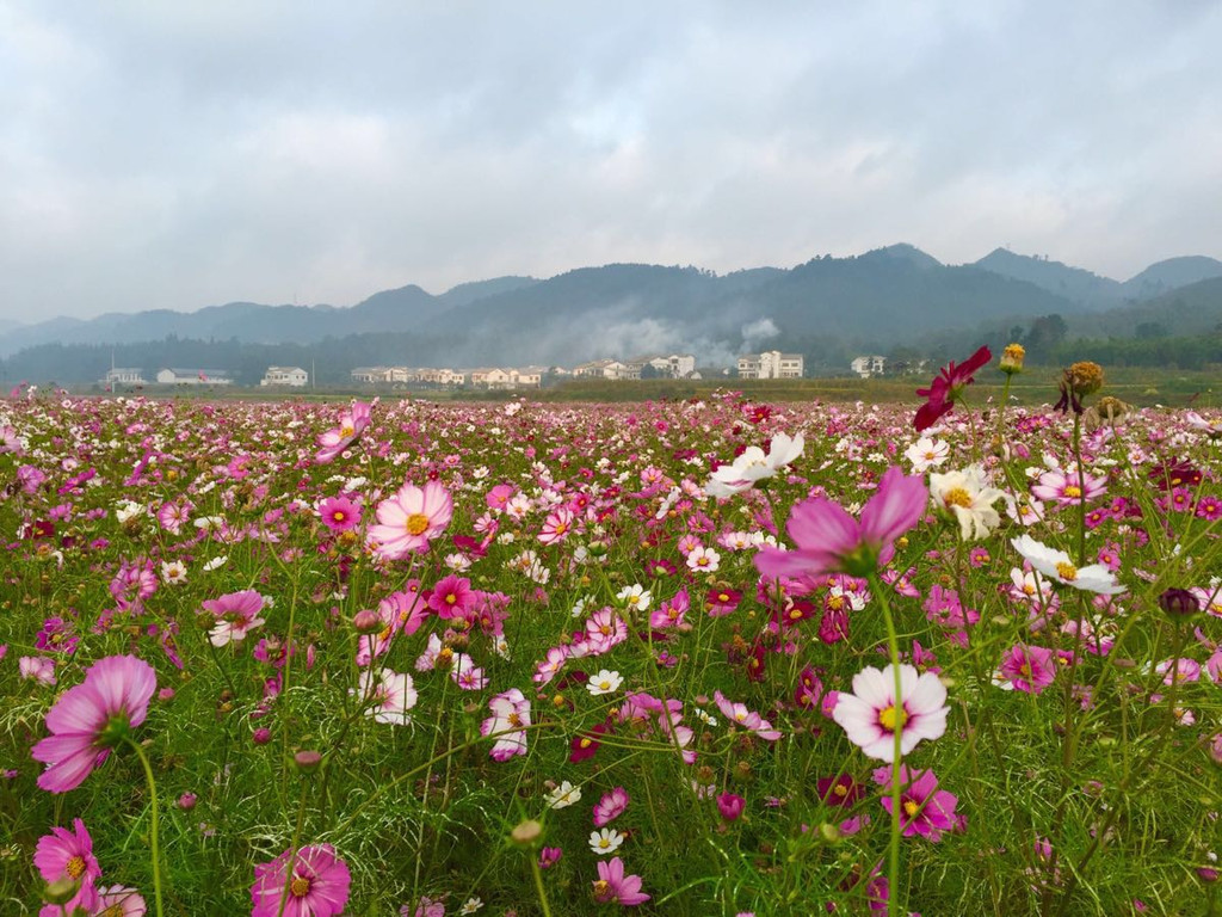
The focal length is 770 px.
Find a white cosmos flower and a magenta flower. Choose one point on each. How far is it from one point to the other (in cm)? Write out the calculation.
White cosmos flower: pixel (1066, 567), depth: about 37.4 cm
Magenta flower: pixel (846, 531), depth: about 36.3 cm
Difference in the image plane: about 11.2 cm
Depth difference = 37.4 - 36.3 = 1.1 cm
Straight-line distance = sqrt(difference in the image plane^2 + depth difference^2) = sqrt(11.2^2 + 1.1^2) = 11.3 cm
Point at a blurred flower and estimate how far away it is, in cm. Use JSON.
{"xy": [93, 720], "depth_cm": 36.6}
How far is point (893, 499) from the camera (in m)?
0.363
